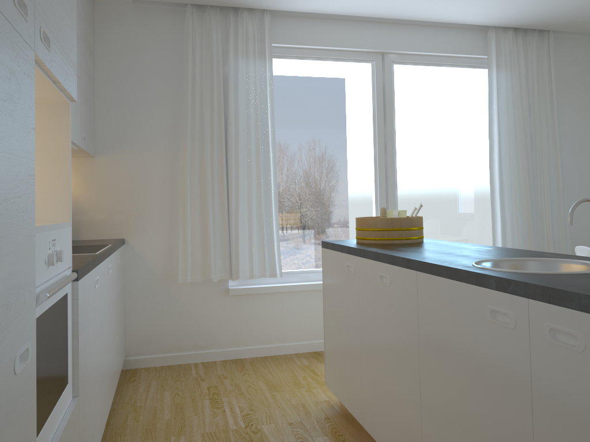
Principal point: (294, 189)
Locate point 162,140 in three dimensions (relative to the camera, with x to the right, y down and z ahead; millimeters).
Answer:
(-997, -368, 3846)

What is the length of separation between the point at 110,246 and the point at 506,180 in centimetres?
330

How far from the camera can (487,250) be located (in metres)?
2.21

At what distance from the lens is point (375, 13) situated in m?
4.12

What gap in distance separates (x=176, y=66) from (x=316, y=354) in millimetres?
2476

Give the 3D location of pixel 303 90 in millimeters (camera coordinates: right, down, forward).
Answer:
(69, -815, 4227)

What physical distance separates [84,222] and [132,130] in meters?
0.75

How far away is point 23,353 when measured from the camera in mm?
1154

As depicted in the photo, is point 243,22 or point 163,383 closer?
point 163,383

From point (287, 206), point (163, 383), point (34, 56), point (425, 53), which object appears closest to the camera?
point (34, 56)

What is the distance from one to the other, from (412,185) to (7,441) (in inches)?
150

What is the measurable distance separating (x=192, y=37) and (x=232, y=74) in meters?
0.41

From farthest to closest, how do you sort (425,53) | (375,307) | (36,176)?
(425,53), (375,307), (36,176)

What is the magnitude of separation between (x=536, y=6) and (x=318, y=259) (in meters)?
2.67

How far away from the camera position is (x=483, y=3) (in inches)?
156

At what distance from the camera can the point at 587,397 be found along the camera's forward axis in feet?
3.67

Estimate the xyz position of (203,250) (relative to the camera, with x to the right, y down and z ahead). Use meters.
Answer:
(-0.69, 0.46, 3.80)

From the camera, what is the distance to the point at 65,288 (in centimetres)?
169

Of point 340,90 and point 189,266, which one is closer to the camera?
point 189,266

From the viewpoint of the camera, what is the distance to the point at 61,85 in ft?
5.21

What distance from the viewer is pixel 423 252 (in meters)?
2.17

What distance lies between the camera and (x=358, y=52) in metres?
4.32
